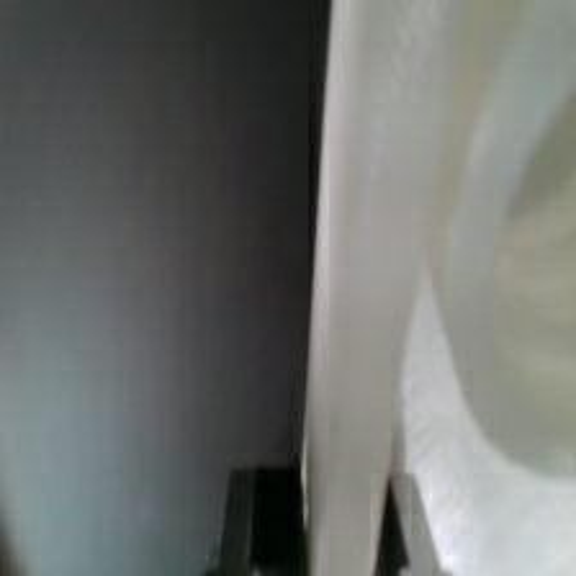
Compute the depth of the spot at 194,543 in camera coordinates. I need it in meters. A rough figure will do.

0.15 meters.

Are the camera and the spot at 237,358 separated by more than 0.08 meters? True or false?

True.

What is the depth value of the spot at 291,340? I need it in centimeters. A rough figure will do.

12 centimeters.

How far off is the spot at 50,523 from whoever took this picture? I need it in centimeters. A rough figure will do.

16 centimeters.

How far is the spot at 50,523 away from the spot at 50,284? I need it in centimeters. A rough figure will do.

7 centimeters.

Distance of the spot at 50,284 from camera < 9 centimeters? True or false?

False.

